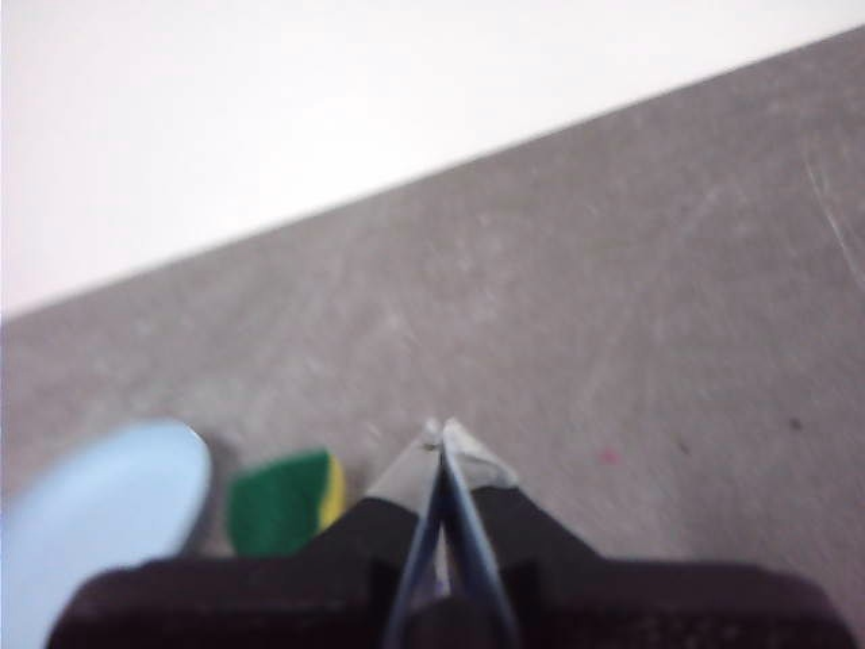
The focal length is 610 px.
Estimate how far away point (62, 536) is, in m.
0.43
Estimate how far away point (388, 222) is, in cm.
71.1
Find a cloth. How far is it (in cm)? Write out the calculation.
Location: (283, 500)
Opposite edges: (225, 526), (345, 484)
Size in pixels = √((345 − 225)² + (526 − 484)²) = 127 px
Actual size ≈ 7.4 cm
Distance = focal length × actual size ÷ size in pixels = 610 × 7.4 ÷ 127 = 35.5 cm
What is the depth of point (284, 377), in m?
0.51
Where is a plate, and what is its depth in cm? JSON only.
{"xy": [103, 521], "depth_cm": 43.1}
